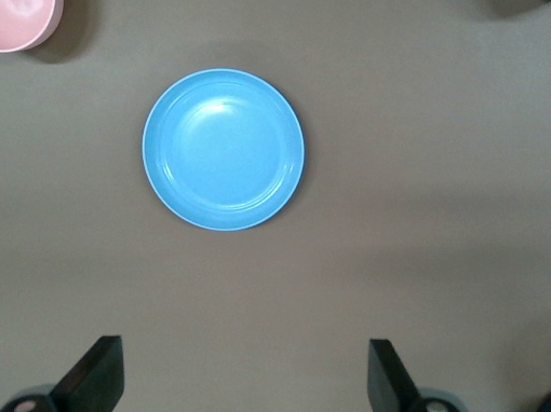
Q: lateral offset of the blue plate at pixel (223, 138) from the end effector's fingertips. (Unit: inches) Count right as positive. -2.1
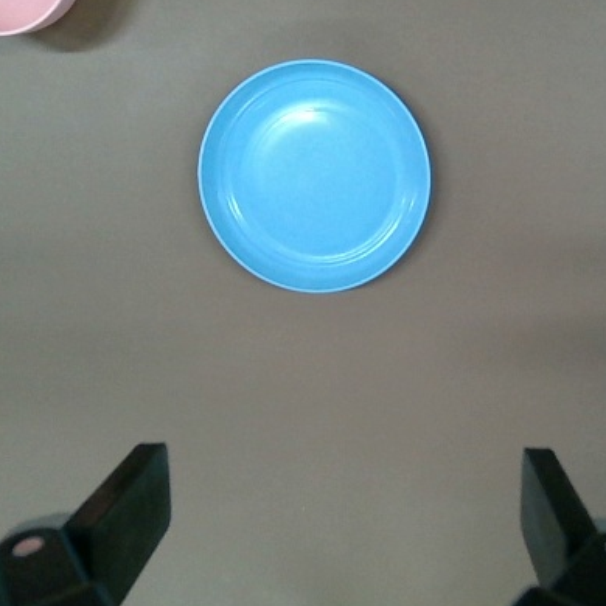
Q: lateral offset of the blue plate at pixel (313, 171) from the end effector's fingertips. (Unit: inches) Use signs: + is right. -2.1
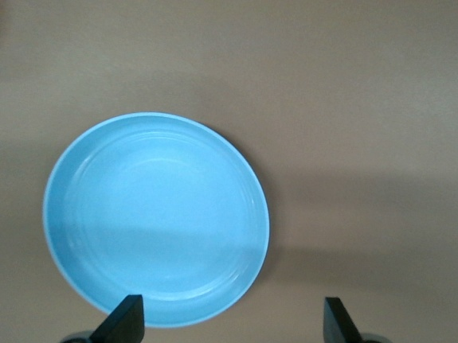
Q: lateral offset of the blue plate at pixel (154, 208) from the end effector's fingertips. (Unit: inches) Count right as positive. -3.3
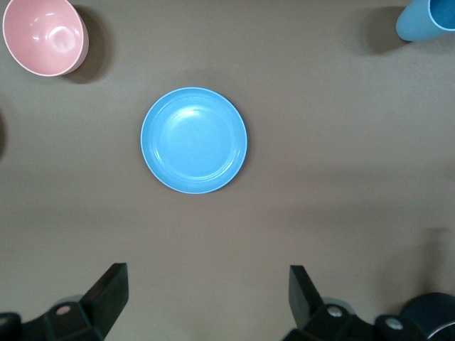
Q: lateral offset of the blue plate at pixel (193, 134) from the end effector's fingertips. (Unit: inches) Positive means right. -2.1
